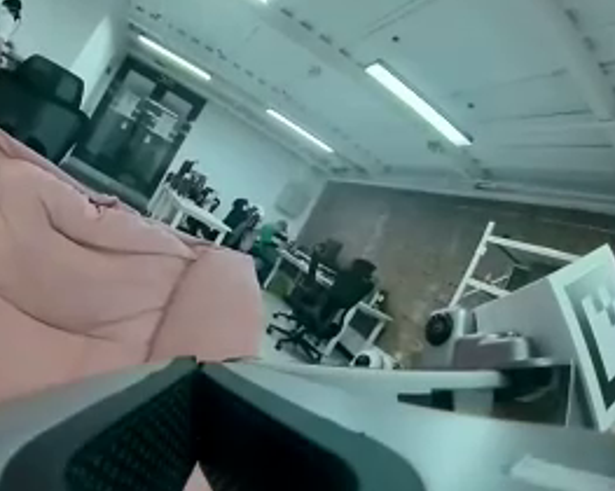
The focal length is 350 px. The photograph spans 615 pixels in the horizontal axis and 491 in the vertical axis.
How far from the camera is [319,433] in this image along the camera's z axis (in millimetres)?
77

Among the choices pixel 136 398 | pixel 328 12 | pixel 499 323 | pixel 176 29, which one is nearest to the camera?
pixel 136 398

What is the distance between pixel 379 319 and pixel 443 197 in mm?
1854

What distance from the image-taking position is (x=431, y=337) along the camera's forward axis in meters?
0.20

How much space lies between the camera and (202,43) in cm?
423.8

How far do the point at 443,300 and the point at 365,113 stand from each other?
96.92 inches

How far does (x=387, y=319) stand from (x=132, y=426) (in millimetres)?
4669

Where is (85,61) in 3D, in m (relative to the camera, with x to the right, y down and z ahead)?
(-2.607, -2.238, 3.332)

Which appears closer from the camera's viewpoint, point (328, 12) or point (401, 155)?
point (328, 12)

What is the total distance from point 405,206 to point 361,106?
1721 mm

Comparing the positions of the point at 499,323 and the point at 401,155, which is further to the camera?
the point at 401,155

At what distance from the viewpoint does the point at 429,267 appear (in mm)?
4639

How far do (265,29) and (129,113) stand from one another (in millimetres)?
2196

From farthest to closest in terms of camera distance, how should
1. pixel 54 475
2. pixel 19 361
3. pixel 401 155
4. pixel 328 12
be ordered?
pixel 401 155 > pixel 328 12 > pixel 19 361 > pixel 54 475

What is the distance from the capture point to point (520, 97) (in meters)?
2.88

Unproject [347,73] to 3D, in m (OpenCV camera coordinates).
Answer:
(0.486, -1.770, 3.536)

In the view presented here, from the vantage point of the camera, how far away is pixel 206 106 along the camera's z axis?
4.60 metres

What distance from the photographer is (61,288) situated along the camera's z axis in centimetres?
46.6

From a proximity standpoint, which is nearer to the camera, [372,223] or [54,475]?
[54,475]

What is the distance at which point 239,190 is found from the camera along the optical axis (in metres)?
5.00

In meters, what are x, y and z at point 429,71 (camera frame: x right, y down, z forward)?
(1.211, -1.572, 3.161)

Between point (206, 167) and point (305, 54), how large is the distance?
2.10m

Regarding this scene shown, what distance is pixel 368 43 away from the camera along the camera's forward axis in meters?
3.13
